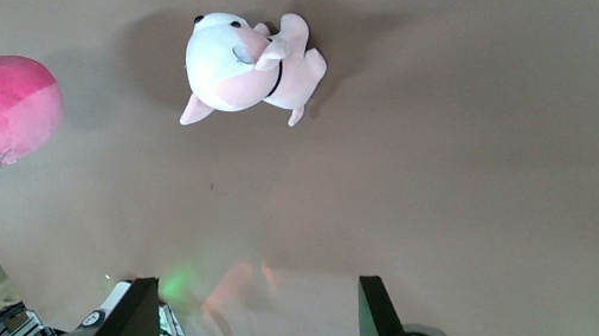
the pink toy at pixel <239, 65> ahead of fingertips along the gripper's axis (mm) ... 333
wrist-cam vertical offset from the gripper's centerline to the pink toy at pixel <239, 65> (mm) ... up: 86
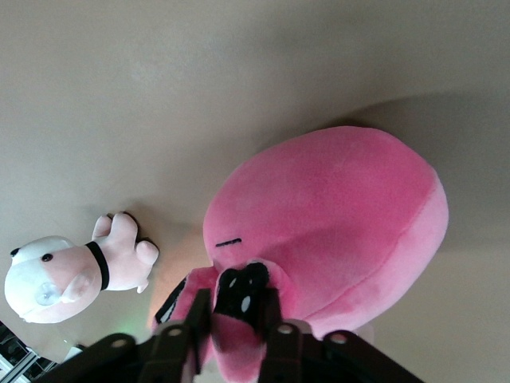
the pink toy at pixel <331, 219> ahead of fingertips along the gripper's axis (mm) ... 25
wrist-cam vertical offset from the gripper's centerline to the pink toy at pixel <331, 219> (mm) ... up: 41
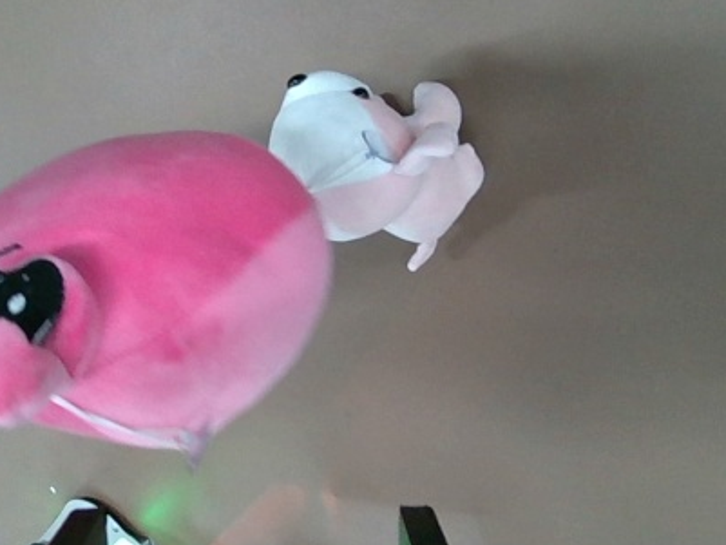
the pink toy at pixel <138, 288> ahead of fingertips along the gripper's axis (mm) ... 137
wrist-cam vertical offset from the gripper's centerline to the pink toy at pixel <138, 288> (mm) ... up: 40
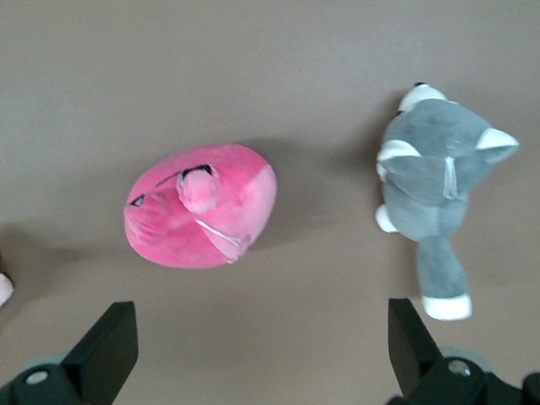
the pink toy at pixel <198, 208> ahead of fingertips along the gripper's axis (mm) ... 246
